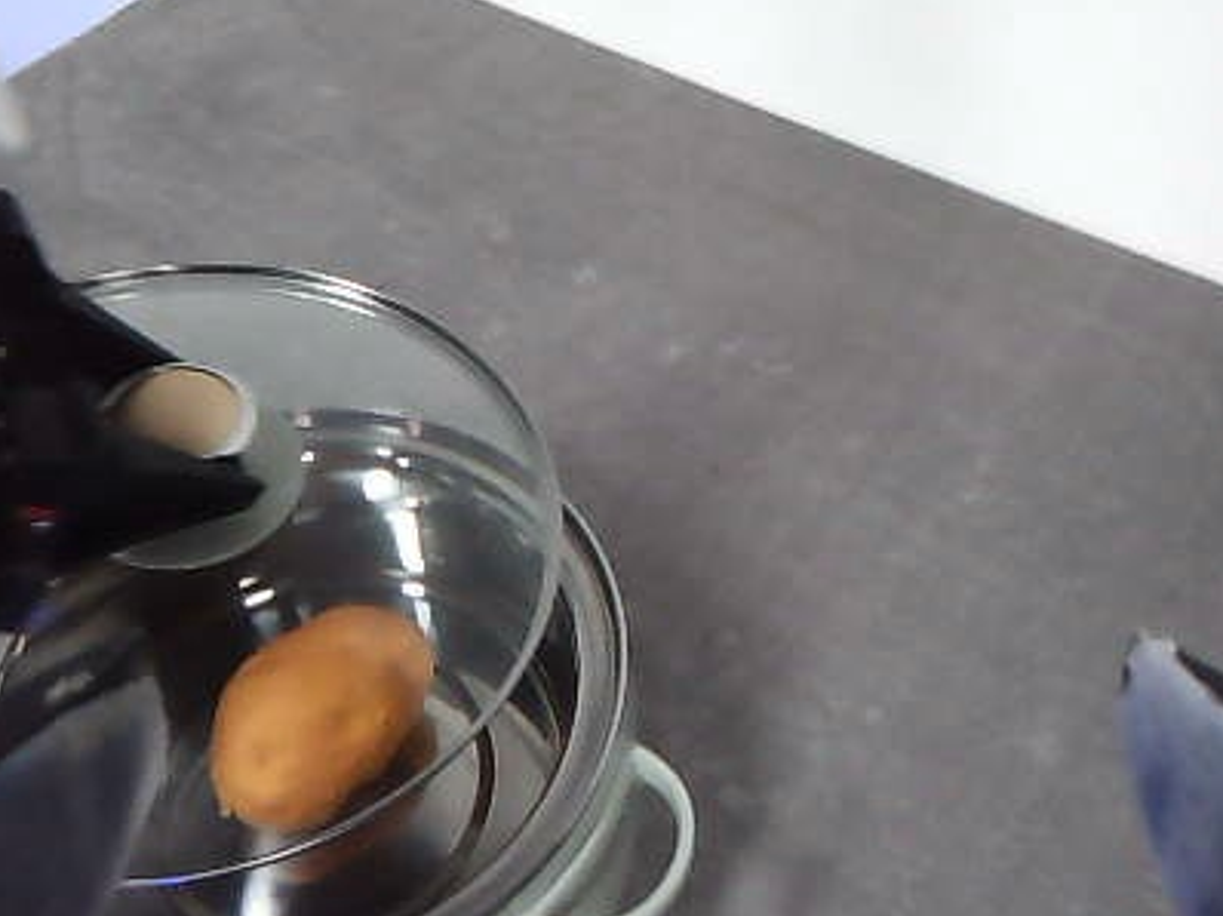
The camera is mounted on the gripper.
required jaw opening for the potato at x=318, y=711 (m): 0.06
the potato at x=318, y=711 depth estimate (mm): 505
